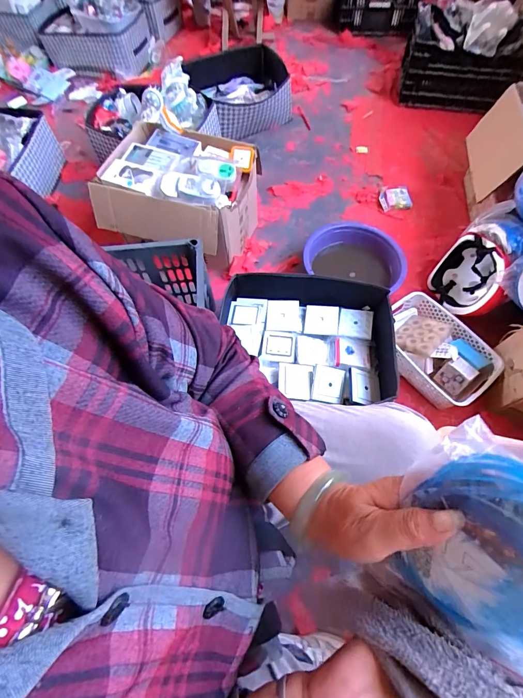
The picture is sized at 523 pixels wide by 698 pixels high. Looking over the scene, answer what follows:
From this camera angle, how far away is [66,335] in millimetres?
201

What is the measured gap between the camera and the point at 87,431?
20.2 cm

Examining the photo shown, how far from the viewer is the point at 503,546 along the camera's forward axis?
19.7 centimetres

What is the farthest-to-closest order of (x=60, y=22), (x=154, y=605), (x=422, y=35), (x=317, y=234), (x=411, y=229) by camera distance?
(x=60, y=22), (x=422, y=35), (x=411, y=229), (x=317, y=234), (x=154, y=605)

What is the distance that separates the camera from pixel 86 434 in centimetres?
20.1

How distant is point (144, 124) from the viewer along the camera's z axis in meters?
1.09

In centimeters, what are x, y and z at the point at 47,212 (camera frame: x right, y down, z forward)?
(-12.5, -8.0, 20.1)

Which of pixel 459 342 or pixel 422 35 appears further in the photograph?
pixel 422 35

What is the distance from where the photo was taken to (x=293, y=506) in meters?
0.29

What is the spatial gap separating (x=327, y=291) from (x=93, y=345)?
745mm

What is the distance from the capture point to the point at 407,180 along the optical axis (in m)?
1.30

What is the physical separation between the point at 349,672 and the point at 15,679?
20.7 cm

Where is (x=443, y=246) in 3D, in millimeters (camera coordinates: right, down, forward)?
(616, -346, 1167)

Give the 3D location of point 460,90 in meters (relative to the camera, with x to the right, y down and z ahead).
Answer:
(0.837, -1.087, 1.449)

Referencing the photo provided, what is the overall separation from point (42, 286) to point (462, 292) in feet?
3.72

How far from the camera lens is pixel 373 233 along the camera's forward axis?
104.5cm

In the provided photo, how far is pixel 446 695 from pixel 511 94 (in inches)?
55.48

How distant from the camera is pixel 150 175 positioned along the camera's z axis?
93.0 centimetres

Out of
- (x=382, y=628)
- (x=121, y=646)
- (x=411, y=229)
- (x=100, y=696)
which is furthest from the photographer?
(x=411, y=229)

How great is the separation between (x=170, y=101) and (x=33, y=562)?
4.832 feet

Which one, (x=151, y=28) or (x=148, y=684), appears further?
(x=151, y=28)

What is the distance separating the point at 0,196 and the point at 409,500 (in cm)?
31.1

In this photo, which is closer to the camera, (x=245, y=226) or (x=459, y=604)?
(x=459, y=604)
